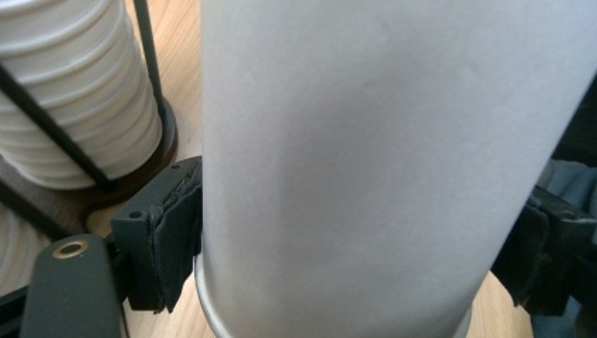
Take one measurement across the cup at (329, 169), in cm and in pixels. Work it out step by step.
Actual size ≈ 6.6 cm
Endpoints: (203, 169), (541, 169)
Apparent size = 541 − 203 = 338 px
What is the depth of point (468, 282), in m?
0.06
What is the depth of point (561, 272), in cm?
6.4
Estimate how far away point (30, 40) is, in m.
0.11
